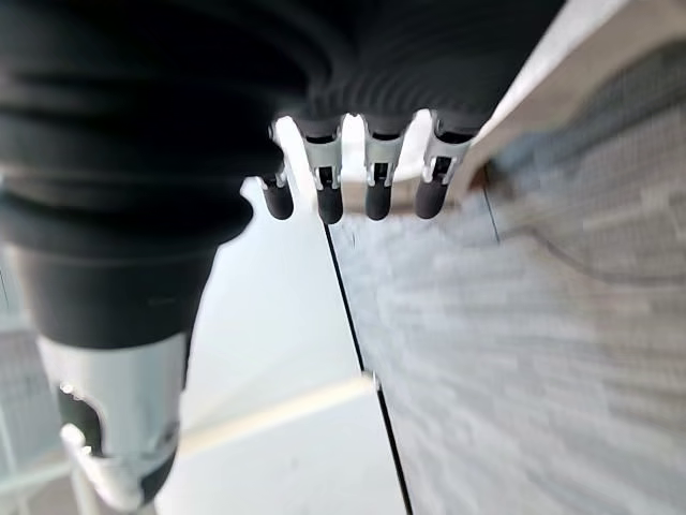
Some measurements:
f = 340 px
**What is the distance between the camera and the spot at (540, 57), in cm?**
~29.3 centimeters

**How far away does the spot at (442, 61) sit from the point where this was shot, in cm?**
~7.5 centimeters

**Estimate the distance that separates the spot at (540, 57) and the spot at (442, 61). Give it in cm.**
~30.4 centimeters

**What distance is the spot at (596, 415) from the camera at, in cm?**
~82.5 centimeters

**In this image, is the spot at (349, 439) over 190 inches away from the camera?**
No

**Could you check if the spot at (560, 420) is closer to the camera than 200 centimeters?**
Yes

